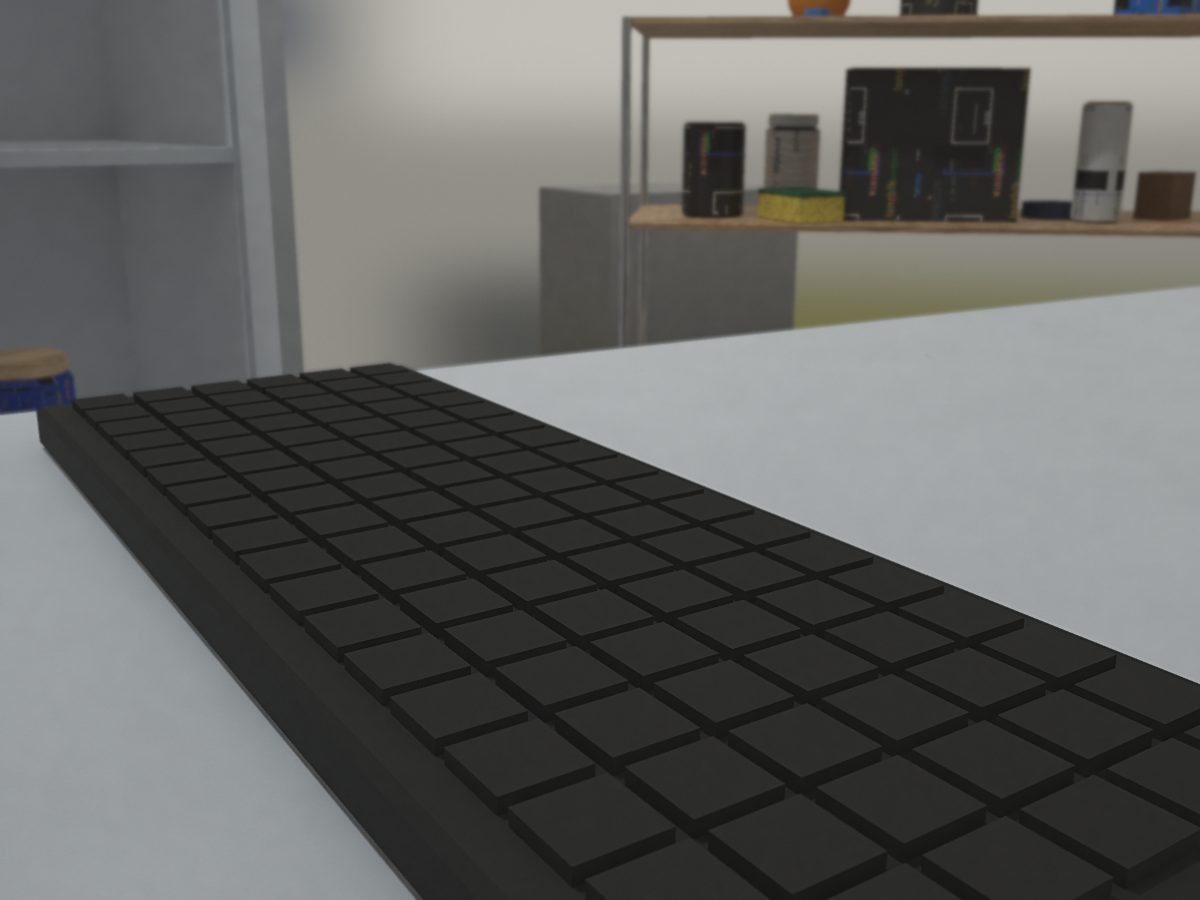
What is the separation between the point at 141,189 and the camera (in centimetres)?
125.5

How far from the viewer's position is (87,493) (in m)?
0.34

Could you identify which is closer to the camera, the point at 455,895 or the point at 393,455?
the point at 455,895

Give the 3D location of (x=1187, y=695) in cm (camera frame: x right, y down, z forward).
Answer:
(9.4, 3.9, 19.4)

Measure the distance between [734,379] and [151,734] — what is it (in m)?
0.33

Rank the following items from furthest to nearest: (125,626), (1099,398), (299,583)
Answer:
(1099,398) > (125,626) > (299,583)

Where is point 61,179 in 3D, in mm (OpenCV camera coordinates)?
(-565, -284, 1273)

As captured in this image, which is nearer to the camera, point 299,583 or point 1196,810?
point 1196,810

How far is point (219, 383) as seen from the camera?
1.358ft

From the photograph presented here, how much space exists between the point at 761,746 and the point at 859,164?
1.29 metres

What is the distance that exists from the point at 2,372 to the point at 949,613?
37.74 inches

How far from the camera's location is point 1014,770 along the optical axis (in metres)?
0.17

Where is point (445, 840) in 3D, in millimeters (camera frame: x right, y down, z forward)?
(-21, 52, 161)

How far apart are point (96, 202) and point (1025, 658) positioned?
1288 millimetres

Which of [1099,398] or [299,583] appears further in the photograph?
[1099,398]

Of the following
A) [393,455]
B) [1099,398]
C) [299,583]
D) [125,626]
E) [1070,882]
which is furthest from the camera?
[1099,398]

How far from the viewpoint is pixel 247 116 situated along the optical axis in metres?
0.92

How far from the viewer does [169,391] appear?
402 mm

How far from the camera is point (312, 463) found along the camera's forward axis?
1.058 ft

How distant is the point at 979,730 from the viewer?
0.600ft

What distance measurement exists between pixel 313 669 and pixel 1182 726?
0.463 ft

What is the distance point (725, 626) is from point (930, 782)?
5.8 centimetres

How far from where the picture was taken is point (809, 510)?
1.108 feet
